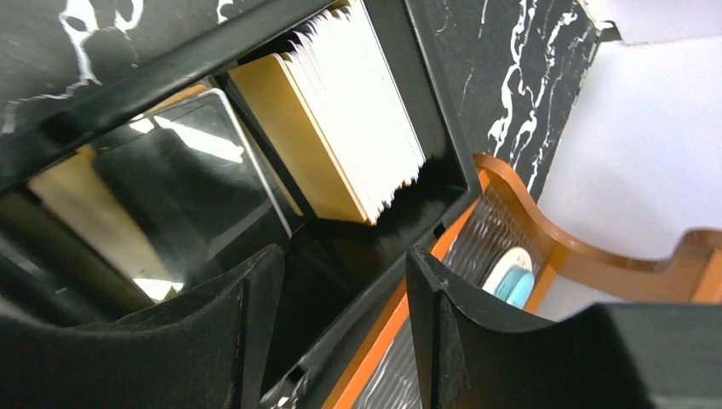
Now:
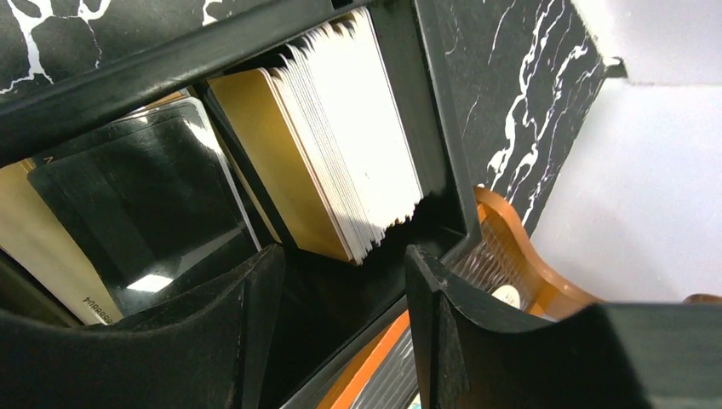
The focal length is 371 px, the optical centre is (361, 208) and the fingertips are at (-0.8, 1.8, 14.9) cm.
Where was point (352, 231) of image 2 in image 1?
[366, 196]
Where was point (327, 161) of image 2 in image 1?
[337, 133]
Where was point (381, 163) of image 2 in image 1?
[384, 132]
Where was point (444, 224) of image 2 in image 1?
[446, 182]
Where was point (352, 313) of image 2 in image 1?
[368, 265]
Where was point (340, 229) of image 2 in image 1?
[355, 196]
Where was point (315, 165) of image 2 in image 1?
[328, 138]
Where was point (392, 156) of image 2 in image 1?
[393, 125]
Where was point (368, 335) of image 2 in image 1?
[385, 281]
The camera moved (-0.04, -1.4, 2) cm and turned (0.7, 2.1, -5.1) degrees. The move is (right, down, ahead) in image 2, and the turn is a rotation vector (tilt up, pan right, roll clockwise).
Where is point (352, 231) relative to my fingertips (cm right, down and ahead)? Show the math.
In image 1: (366, 196)
Lens distortion: small
With the camera's turn undone = (366, 196) rotated by (-0.7, -2.1, 5.1) degrees = (353, 200)
Disparity in y = 200 − 231 = -31 px
Pixels from centre = 200 − 208 = -8 px
Depth = (focal length × move down − pixels from centre × move ahead) / disparity = (371 × (-1.4) − (-8) × 2) / (-31) = (-519.4 − (-16)) / (-31) = -503.4 / (-31) = 16.2 cm
Right of the camera = (x − centre x) × depth / focal length = (352 − 361) × 16.2 / 371 = -0.4 cm
Down from the camera = (y − centre y) × depth / focal length = (231 − 208) × 16.2 / 371 = 1.0 cm
Offset = (right, down, depth) − fingertips = (-0.4, 1.0, 16.2) − (-0.8, 1.8, 14.9) = (0.4, -0.8, 1.3) cm
Would closing now pinch that exact spot? maybe
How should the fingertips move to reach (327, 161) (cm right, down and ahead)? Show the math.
In image 1: (337, 133)
Lens distortion: small
With the camera's turn undone = (337, 133) rotated by (-0.7, -2.1, 5.1) degrees = (330, 135)
Disparity in y = 135 − 161 = -26 px
Pixels from centre = 135 − 208 = -73 px
Depth = (focal length × move down − pixels from centre × move ahead) / disparity = (371 × (-1.4) − (-73) × 2) / (-26) = (-519.4 − (-146)) / (-26) = -373.4 / (-26) = 14.4 cm
Right of the camera = (x − centre x) × depth / focal length = (327 − 361) × 14.4 / 371 = -1.3 cm
Down from the camera = (y − centre y) × depth / focal length = (161 − 208) × 14.4 / 371 = -1.8 cm
Offset = (right, down, depth) − fingertips = (-1.3, -1.8, 14.4) − (-0.8, 1.8, 14.9) = (-0.5, -3.6, -0.5) cm
Would closing now pinch that exact spot? no
